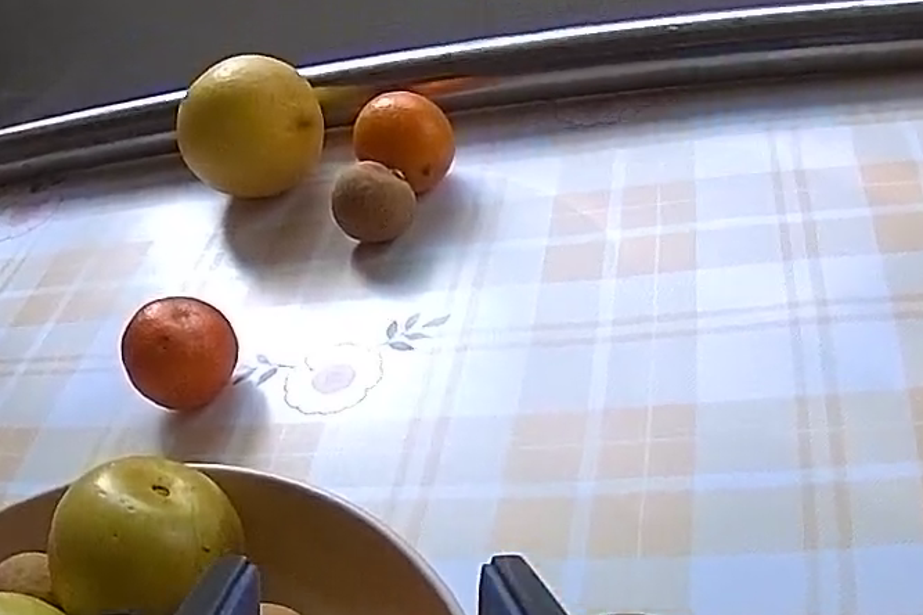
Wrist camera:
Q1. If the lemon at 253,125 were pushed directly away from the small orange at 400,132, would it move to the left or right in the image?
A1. Left.

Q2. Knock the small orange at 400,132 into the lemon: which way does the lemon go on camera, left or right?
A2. Left.

